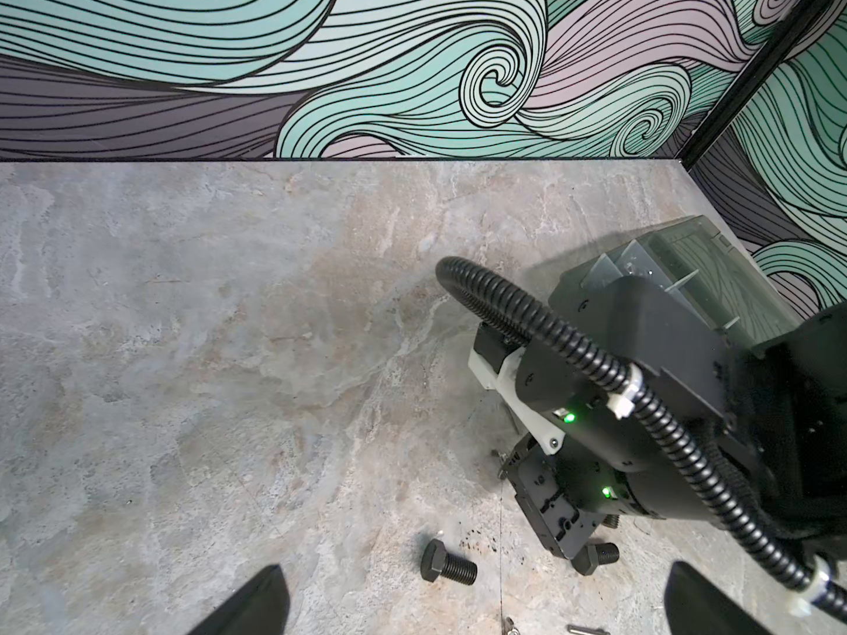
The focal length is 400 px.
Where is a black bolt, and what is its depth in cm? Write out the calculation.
Location: (440, 565)
Edge pixels: (423, 553), (470, 585)
Size in pixels = √((470 − 423)² + (585 − 553)²) = 57 px
Real size ≈ 4.3 cm
Distance from the camera = focal length × real size / size in pixels = 400 × 4.3 / 57 = 30.2 cm
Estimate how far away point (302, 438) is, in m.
0.32
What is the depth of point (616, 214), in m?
0.61
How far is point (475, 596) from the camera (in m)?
0.30
